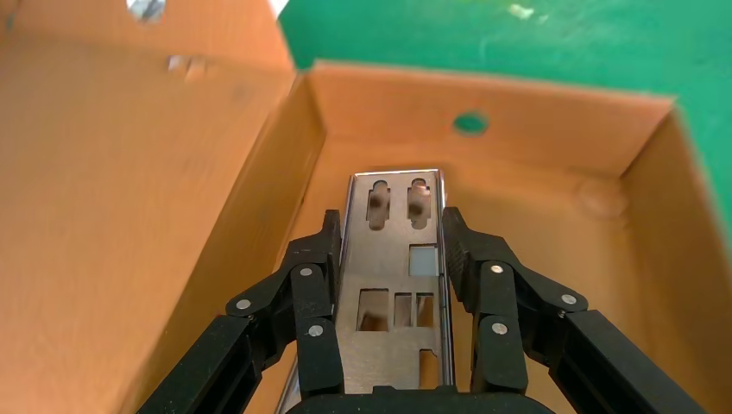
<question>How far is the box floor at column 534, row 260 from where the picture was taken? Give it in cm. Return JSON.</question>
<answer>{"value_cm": 21.5}</answer>
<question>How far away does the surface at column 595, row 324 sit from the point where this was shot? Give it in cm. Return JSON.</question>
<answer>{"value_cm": 9.3}</answer>
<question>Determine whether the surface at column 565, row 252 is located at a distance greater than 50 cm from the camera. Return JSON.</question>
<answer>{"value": false}</answer>
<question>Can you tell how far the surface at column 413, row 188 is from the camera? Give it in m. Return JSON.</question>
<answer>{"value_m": 0.184}</answer>
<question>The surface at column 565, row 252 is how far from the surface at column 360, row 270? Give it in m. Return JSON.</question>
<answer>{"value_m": 0.131}</answer>
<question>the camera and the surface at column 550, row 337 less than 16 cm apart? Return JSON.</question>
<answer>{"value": true}</answer>
